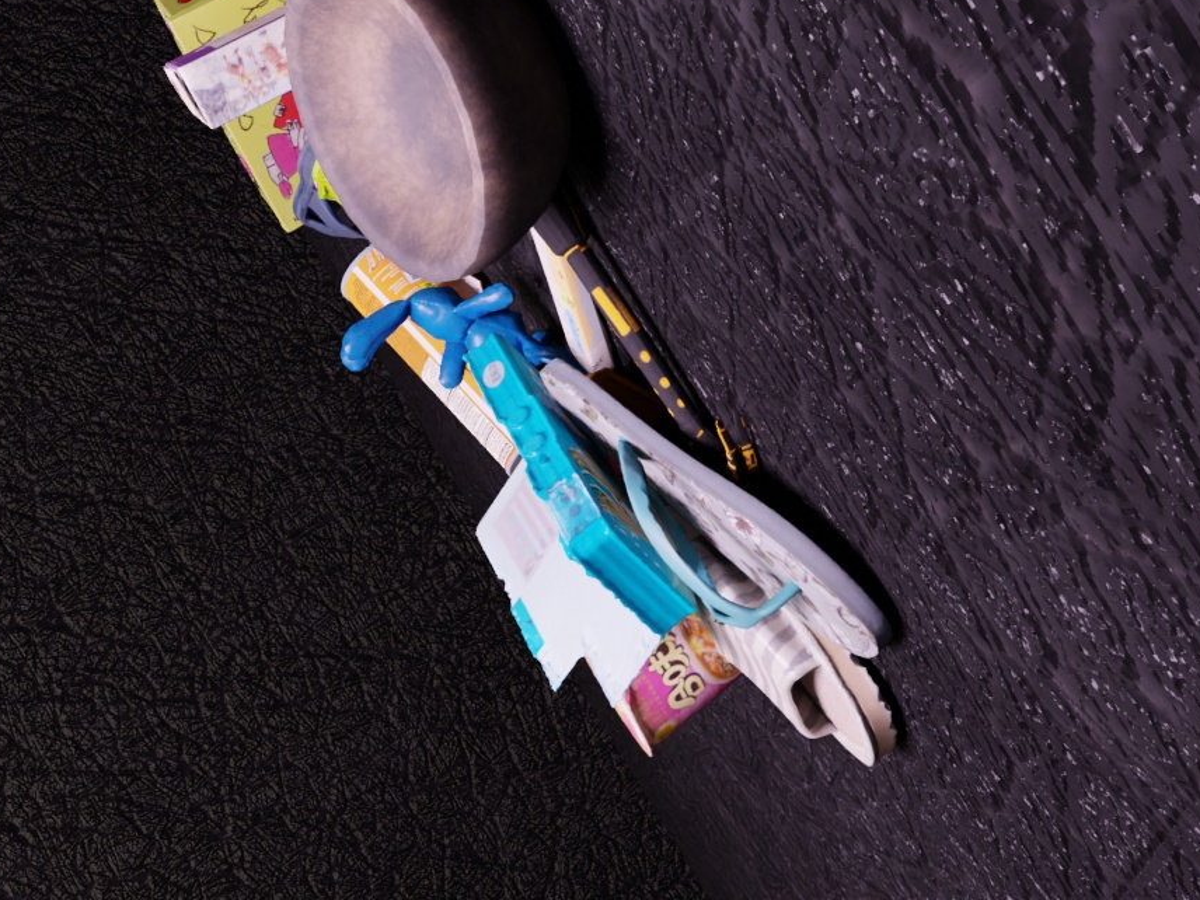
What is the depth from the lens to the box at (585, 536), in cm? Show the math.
Opposite edges: (465, 355), (663, 637)
Actual size across the view ≈ 21.2 cm
Apparent size = √((663 - 465)² + (637 - 355)²) = 345 px
Focal length ≈ 1290 px
Distance = focal length × actual size / apparent size = 1290 × 21.2 / 345 = 79.3 cm
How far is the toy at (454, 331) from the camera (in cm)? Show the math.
Opposite edges: (341, 347), (562, 355)
Actual size across the view ≈ 15.8 cm
Apparent size = √((562 - 341)² + (355 - 347)²) = 221 px
Distance = focal length × actual size / apparent size = 1290 × 15.8 / 221 = 92.2 cm
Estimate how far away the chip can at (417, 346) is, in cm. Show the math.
Opposite edges: (343, 274), (519, 461)
Actual size across the view ≈ 21.2 cm
Apparent size = √((519 - 343)² + (461 - 274)²) = 257 px
Distance = focal length × actual size / apparent size = 1290 × 21.2 / 257 = 106.4 cm
